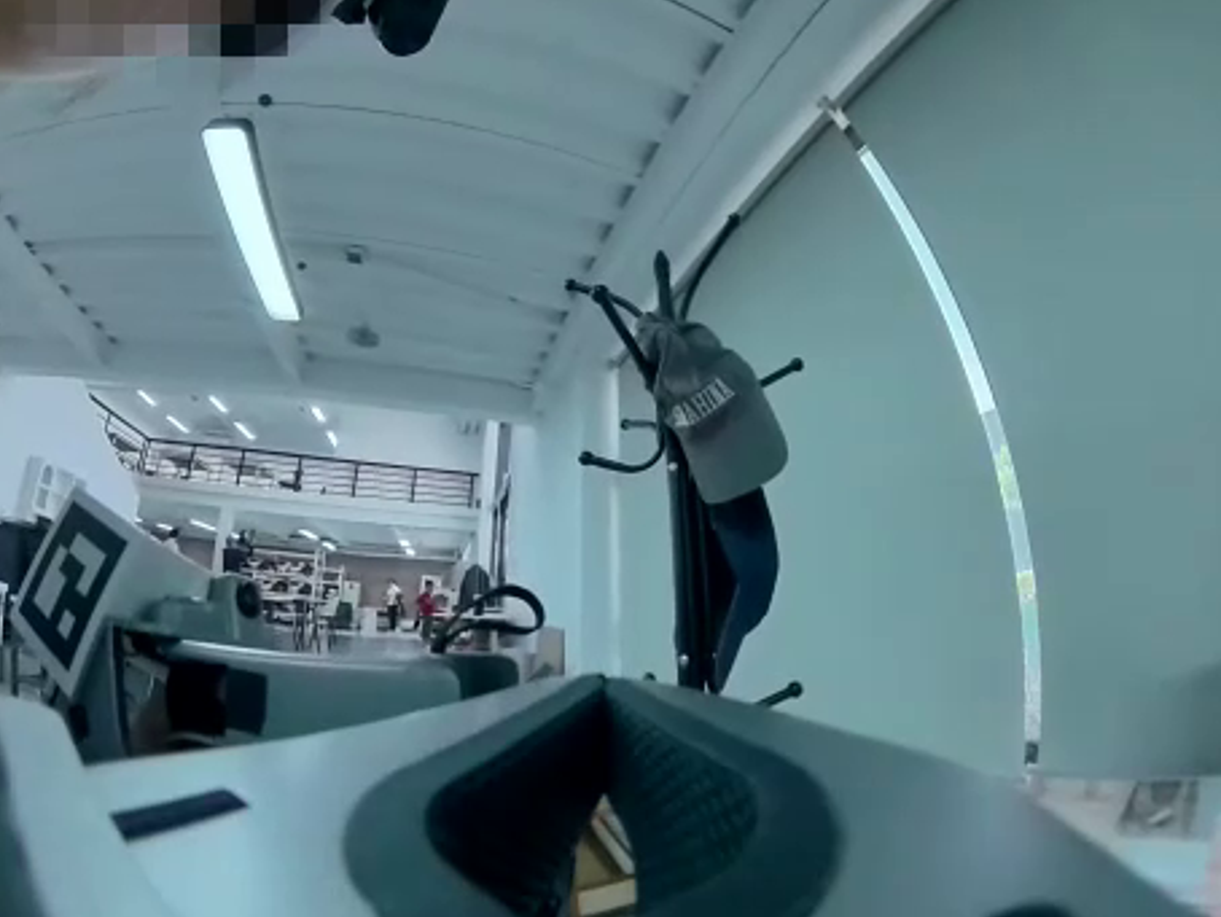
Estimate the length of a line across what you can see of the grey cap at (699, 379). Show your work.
Real size ≈ 21.8 cm
Edge pixels: (670, 320), (754, 488)
Size in pixels = √((754 - 670)² + (488 - 320)²) = 188 px
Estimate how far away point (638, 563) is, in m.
1.96
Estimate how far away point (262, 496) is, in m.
2.81
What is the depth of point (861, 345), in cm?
93.5
